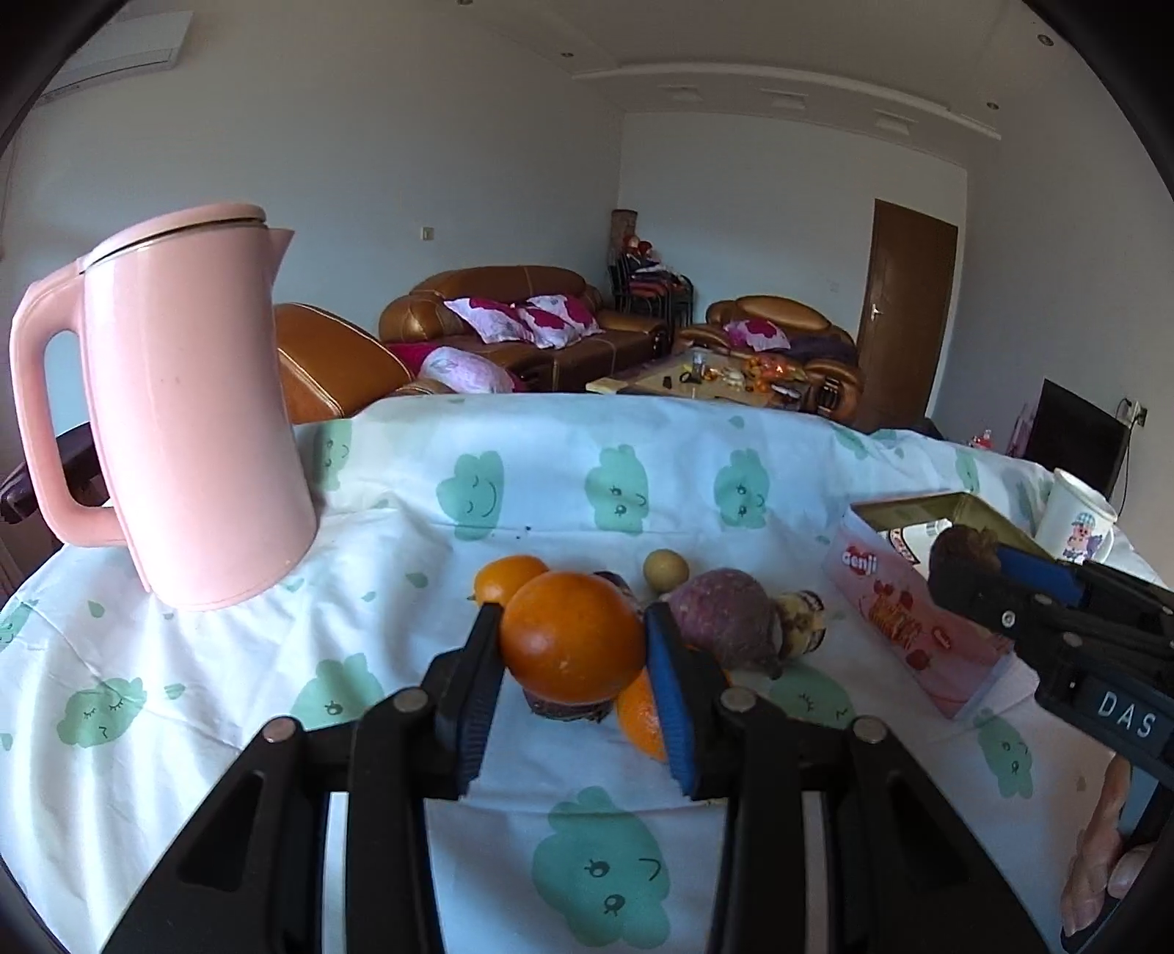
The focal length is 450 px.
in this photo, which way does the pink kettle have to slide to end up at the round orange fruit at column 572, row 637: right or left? Right
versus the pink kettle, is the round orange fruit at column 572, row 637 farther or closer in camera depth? Closer
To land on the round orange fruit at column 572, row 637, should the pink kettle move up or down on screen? Down
